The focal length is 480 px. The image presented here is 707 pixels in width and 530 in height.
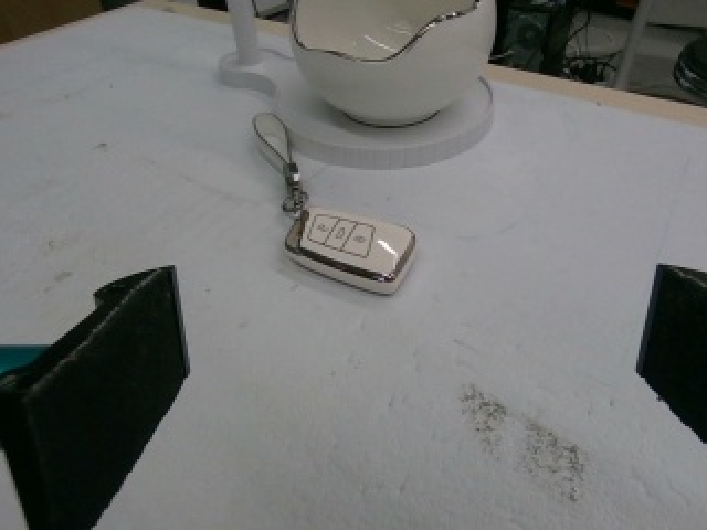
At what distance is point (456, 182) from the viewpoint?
0.300 metres

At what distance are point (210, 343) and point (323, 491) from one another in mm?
85

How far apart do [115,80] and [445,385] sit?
42.6 cm

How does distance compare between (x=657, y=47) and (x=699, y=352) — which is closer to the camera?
(x=699, y=352)

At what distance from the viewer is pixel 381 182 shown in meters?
0.303

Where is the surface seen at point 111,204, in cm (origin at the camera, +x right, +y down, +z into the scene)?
(-15.1, -3.8, 30.1)

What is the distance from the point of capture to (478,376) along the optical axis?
0.198 meters

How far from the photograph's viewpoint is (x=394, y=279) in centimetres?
22.8

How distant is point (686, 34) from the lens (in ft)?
6.107

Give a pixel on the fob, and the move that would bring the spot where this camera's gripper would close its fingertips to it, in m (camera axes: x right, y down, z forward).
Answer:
[350,250], offset (-0.012, -0.015, 0.123)

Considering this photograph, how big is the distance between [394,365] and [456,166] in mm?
161

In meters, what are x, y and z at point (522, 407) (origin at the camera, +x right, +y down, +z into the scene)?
(0.066, 0.056, 0.186)

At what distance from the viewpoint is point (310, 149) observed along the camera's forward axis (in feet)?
1.072

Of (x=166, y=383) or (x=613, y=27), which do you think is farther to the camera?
(x=613, y=27)

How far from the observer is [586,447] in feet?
0.569

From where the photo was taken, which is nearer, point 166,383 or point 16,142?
point 166,383

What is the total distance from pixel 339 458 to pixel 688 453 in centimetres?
12.6

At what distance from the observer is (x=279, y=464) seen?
175mm
